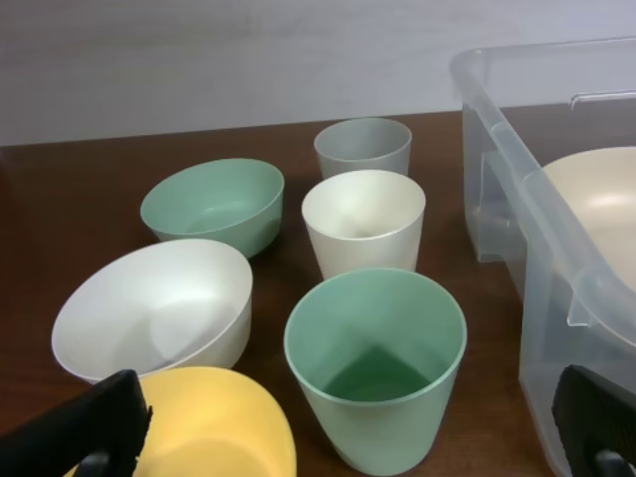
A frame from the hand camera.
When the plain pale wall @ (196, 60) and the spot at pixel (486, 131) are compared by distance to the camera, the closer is the spot at pixel (486, 131).
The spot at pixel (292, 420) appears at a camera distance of 24.6 centimetres.
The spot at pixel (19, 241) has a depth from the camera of 44.8 centimetres.
